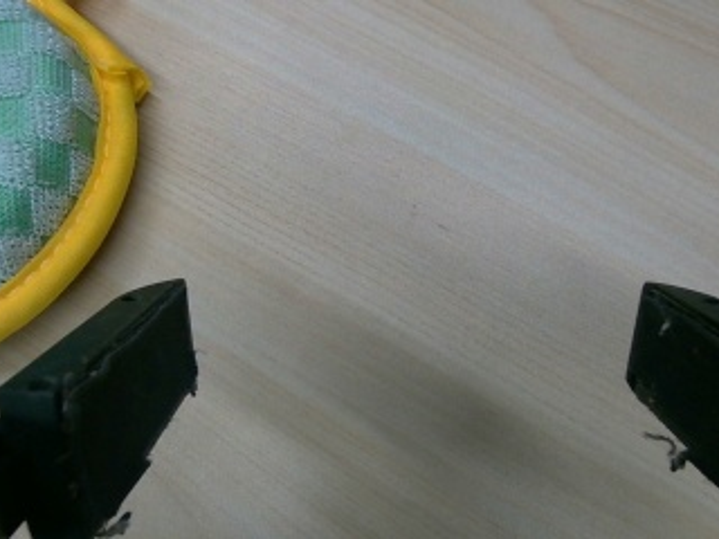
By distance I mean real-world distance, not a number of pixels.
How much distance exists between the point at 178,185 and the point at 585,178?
0.124 m

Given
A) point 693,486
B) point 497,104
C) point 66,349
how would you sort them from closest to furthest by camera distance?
point 66,349
point 693,486
point 497,104

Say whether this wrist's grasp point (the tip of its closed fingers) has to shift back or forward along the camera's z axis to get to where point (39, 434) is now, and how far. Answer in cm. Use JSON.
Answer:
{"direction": "back", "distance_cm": 5.3}

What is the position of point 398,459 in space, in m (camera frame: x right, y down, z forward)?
(0.011, 0.051, 0.131)

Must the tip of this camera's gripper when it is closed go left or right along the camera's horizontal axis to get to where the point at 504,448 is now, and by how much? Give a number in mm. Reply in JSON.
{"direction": "right", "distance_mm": 28}

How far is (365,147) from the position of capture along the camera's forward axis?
151mm

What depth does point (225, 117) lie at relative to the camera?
0.511 feet

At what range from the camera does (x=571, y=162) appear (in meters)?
0.147

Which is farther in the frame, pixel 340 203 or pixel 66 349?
pixel 340 203

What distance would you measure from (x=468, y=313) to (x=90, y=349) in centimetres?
9.8

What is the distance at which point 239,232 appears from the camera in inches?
5.79

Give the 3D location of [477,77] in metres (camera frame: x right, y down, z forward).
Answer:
(0.038, -0.061, 0.155)

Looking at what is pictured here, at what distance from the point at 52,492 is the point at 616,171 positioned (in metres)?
0.155

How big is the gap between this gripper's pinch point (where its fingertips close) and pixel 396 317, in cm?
2.8

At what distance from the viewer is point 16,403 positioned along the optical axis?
5.8 cm

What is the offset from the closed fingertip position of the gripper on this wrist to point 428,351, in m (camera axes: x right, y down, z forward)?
(0.008, 0.017, 0.025)

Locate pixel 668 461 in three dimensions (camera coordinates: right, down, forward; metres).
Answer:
(0.082, 0.051, 0.127)

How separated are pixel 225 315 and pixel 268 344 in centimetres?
1.5

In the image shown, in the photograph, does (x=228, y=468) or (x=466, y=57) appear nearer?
(x=228, y=468)

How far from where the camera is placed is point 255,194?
0.491 ft

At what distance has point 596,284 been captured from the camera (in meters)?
0.139

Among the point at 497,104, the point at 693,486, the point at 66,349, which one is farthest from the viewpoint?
the point at 497,104

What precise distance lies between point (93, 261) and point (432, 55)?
12.4 cm

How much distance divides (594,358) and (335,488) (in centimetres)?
7.9

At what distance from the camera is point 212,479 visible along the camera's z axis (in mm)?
132

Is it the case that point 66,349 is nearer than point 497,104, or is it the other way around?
point 66,349

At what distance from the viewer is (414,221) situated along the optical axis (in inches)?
5.72
